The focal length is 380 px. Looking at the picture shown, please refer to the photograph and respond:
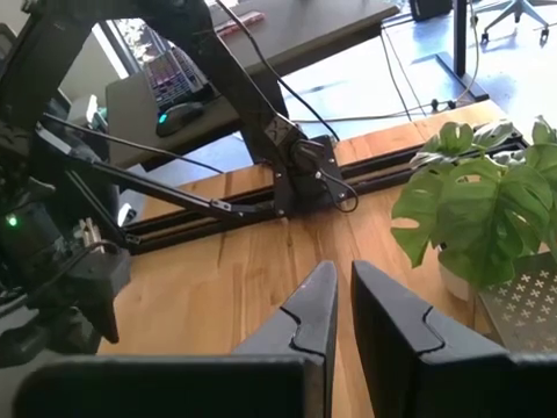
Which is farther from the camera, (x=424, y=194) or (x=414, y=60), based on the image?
(x=414, y=60)

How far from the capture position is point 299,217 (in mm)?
660

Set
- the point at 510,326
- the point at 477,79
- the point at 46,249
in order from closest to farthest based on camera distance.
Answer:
1. the point at 510,326
2. the point at 46,249
3. the point at 477,79

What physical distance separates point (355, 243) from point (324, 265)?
493 millimetres

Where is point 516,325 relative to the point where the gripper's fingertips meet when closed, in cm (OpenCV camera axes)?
(17.2, 7.6, 17.7)

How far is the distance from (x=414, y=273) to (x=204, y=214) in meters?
0.37

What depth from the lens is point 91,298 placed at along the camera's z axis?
425mm

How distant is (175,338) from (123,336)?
0.09m

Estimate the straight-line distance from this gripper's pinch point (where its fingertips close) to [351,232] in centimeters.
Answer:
50.1

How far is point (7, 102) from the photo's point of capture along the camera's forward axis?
0.36m

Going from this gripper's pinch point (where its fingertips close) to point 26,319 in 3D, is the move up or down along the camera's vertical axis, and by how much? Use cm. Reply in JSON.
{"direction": "down", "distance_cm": 9.3}

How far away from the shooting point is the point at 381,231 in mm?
579

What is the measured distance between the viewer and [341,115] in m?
2.51

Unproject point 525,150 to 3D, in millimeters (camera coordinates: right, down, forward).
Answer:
(220, -52, 315)

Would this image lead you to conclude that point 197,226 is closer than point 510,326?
No

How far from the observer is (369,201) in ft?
2.09

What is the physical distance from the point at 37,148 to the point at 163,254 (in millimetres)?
254

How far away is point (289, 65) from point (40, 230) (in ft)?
2.32

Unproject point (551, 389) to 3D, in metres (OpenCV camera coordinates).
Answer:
(0.025, 0.017, 0.032)

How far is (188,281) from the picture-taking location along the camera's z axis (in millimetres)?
627

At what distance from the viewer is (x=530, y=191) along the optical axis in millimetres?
283

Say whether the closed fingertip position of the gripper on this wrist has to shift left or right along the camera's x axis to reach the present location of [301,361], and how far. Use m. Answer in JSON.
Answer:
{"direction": "left", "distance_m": 0.018}

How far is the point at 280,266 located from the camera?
1.937 feet

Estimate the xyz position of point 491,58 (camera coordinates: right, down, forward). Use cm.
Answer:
(151.2, -106.9, 252.2)

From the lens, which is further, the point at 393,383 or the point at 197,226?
the point at 197,226

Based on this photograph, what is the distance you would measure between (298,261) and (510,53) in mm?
2751

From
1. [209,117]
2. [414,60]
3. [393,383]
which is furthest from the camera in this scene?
[414,60]
